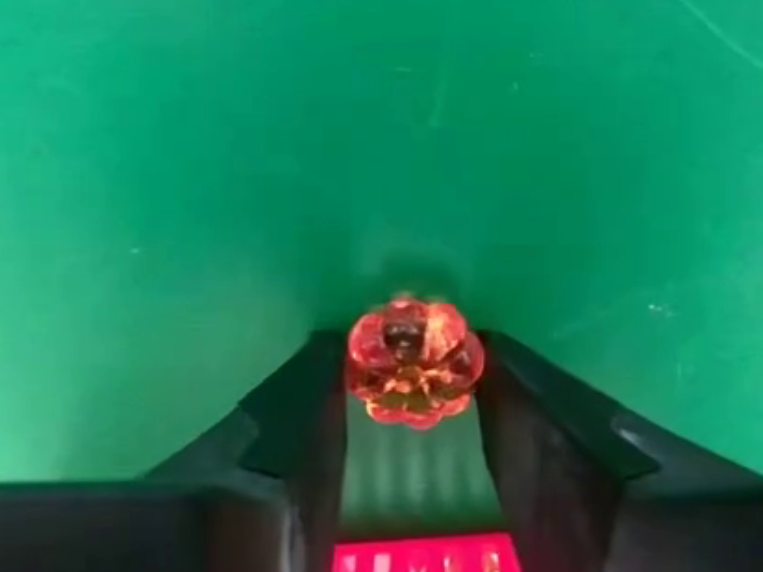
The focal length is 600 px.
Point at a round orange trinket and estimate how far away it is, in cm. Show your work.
Location: (412, 360)
Endpoints: (349, 354), (481, 373)
Apparent size = sqrt((481 - 349)**2 + (373 - 354)**2) = 133 px
Actual size ~ 2.2 cm
Depth = focal length * actual size / apparent size = 600 * 2.2 / 133 = 9.9 cm
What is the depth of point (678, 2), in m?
0.078
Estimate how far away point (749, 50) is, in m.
0.080
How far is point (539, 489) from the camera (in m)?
0.078
